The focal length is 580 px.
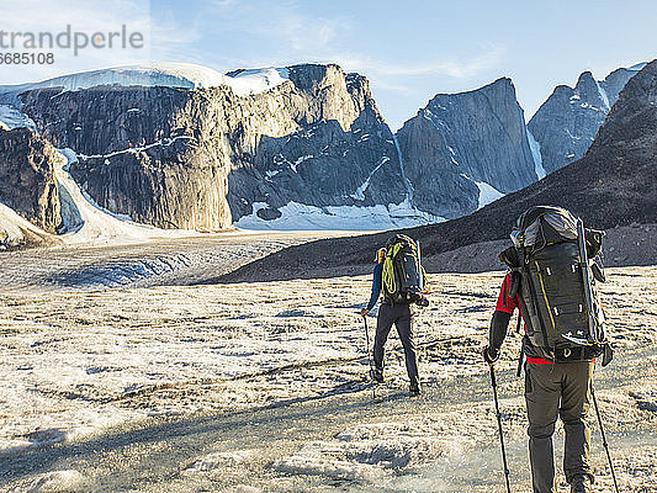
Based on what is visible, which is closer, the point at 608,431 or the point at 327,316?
the point at 608,431

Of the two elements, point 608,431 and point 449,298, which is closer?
point 608,431

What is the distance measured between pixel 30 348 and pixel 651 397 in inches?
475

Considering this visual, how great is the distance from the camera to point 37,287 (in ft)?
143

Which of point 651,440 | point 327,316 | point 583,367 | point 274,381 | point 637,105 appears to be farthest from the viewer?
point 637,105

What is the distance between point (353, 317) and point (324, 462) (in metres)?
10.5

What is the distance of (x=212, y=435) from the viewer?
287 inches

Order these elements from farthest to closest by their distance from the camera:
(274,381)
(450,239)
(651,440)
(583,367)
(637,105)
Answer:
1. (637,105)
2. (450,239)
3. (274,381)
4. (651,440)
5. (583,367)

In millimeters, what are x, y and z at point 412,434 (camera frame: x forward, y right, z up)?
(6577, 946, -2121)

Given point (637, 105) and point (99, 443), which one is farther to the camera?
point (637, 105)

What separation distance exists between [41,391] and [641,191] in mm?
42721

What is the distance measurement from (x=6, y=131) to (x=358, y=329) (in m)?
77.5

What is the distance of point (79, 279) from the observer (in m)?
45.1

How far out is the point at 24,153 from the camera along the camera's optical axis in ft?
246

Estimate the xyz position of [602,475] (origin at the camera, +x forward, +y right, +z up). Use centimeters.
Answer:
(516, 243, -203)

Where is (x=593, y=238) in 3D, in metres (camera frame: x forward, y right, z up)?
(4.63, 2.11, 0.06)

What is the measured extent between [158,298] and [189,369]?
1130 centimetres

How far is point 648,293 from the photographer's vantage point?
1861 centimetres

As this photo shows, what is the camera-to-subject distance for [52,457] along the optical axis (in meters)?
6.73

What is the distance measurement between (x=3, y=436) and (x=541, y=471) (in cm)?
649

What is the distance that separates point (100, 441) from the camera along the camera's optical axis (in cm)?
721

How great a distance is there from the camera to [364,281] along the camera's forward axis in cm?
2739

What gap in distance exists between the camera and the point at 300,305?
19.3m
